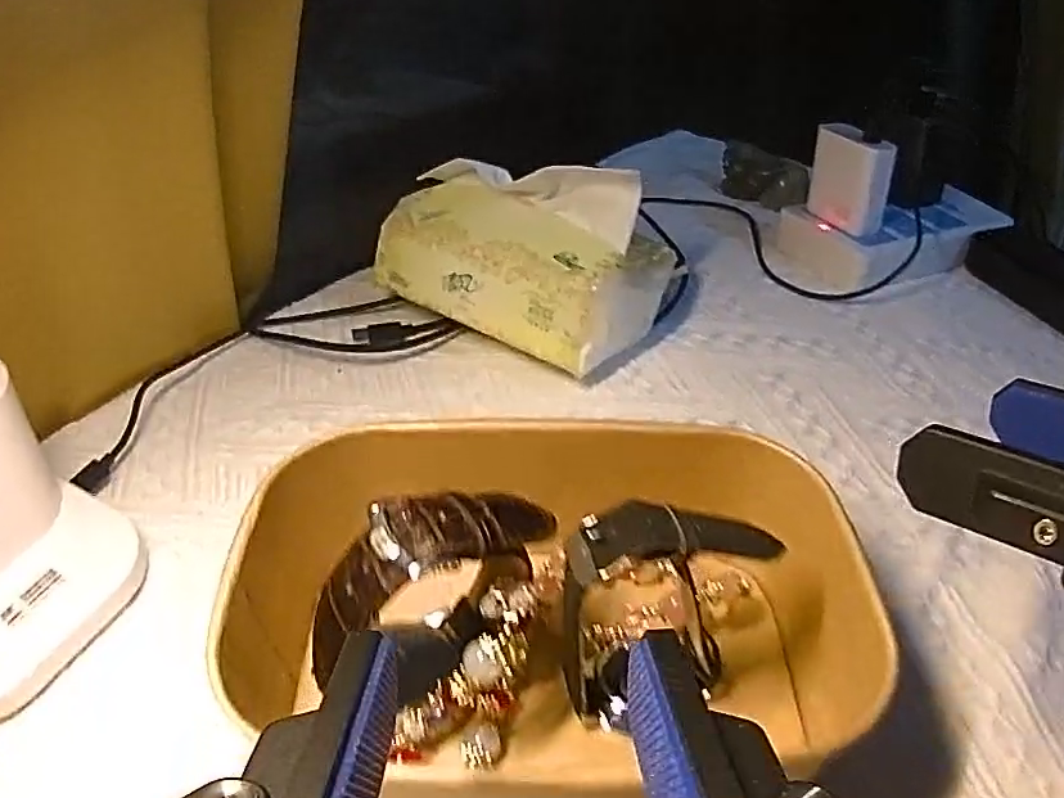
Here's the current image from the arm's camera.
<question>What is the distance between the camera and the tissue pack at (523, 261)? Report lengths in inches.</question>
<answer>13.0</answer>
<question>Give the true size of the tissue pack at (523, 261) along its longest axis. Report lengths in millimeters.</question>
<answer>125</answer>
